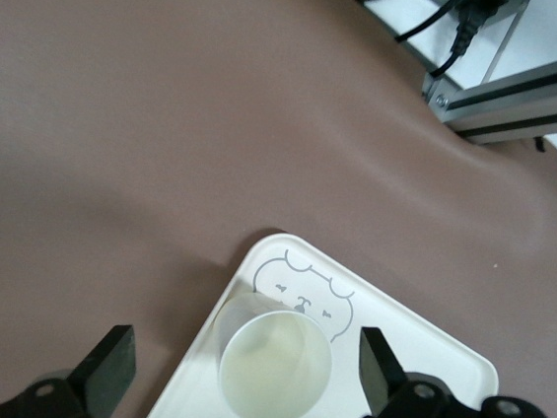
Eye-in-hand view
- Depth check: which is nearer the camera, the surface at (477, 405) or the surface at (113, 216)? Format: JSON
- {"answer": "surface at (113, 216)"}
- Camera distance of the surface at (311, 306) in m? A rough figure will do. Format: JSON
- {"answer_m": 0.34}
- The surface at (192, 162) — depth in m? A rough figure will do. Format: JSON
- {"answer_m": 0.30}
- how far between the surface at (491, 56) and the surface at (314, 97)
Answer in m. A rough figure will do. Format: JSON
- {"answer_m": 0.21}
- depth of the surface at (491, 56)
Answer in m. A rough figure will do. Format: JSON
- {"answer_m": 0.40}
